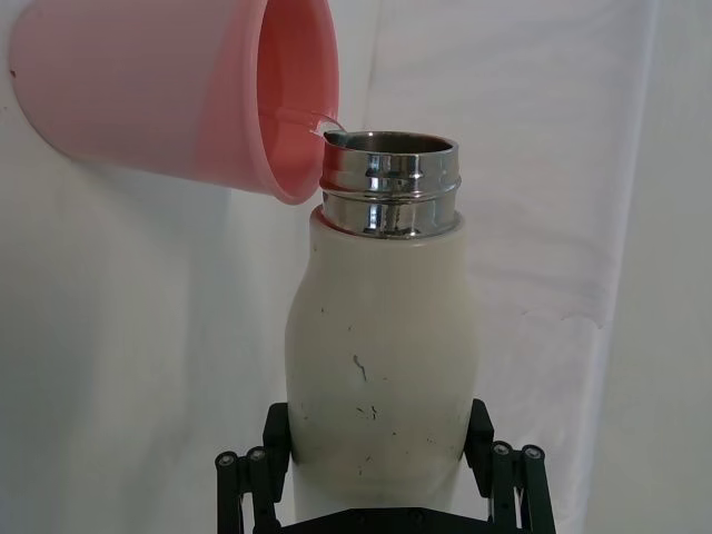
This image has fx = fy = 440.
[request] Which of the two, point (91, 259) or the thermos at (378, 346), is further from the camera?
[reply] point (91, 259)
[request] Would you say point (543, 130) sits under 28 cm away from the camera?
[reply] No
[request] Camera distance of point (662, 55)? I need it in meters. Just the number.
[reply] 0.481
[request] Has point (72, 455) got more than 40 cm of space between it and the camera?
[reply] No
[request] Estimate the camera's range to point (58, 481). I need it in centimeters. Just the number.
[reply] 16.2
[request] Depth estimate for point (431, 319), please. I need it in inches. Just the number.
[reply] 4.8
